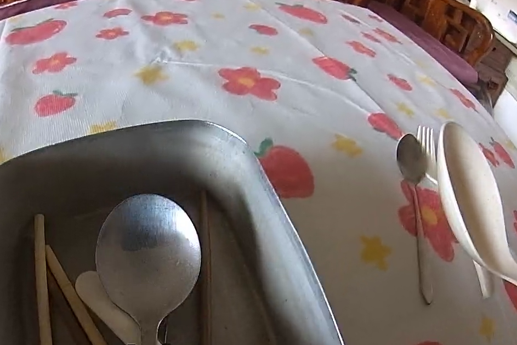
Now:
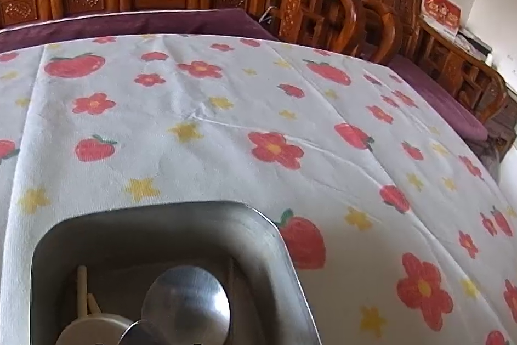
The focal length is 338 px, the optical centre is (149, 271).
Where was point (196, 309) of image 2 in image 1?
[159, 242]
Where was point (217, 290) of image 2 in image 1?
[182, 220]
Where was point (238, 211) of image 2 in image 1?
[201, 131]
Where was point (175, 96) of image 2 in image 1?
[138, 44]
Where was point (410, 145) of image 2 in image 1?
[396, 77]
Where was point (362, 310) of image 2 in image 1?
[361, 239]
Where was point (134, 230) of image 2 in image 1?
[84, 165]
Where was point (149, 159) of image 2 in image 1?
[111, 104]
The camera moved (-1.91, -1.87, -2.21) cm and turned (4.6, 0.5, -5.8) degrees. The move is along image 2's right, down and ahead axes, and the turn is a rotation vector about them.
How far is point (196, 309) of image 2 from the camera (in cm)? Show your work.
In image 1: (159, 242)
Lens distortion: small
Corrected for the turn = (159, 242) rotated by (-4.6, -0.5, 5.8) degrees = (158, 270)
Disparity in y = 270 - 309 = -39 px
Pixels from centre = 270 - 271 = -1 px
Depth = (focal length * move down - pixels from centre * move ahead) / disparity = (338 * (-1.87) - (-1) * (-2.21)) / (-39) = (-632.06 - 2.21) / (-39) = -634.27 / (-39) = 16.3 cm
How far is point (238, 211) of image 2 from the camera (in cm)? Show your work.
In image 1: (201, 131)
Lens distortion: too large to triangulate
Depth ≈ 16.9 cm
